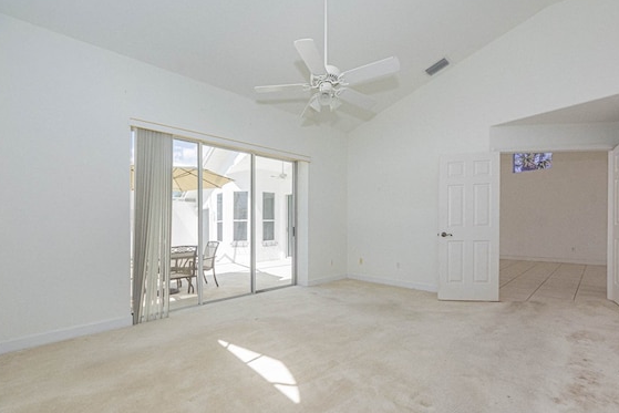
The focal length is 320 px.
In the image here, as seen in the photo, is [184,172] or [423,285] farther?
[423,285]

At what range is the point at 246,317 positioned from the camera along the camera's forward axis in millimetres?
3849

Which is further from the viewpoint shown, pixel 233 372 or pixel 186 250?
pixel 186 250

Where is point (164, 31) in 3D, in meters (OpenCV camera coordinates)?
(-1.52, -1.83, 3.37)

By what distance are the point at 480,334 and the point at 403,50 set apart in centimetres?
364

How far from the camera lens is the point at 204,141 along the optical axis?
434 cm

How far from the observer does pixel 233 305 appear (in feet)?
14.4

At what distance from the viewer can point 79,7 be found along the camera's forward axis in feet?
9.59

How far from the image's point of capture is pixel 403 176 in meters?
5.66

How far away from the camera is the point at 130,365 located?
2.54 meters

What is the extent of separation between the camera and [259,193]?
18.8 feet

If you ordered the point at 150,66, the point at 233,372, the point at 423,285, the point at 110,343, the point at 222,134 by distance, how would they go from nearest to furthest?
the point at 233,372, the point at 110,343, the point at 150,66, the point at 222,134, the point at 423,285

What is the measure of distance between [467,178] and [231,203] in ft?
12.0

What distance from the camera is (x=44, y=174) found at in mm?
3028

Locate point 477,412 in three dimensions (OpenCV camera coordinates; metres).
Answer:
(1.04, 1.28, 1.96)

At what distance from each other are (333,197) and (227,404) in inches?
179

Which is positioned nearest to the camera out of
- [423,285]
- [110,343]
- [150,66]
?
[110,343]

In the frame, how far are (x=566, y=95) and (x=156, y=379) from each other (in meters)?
5.26

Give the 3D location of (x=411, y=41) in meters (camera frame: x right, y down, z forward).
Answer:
(1.33, -2.15, 4.27)

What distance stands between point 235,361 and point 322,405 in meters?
0.95

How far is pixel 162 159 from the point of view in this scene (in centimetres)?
387

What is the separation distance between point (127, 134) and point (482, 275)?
5019 millimetres

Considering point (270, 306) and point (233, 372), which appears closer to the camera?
point (233, 372)
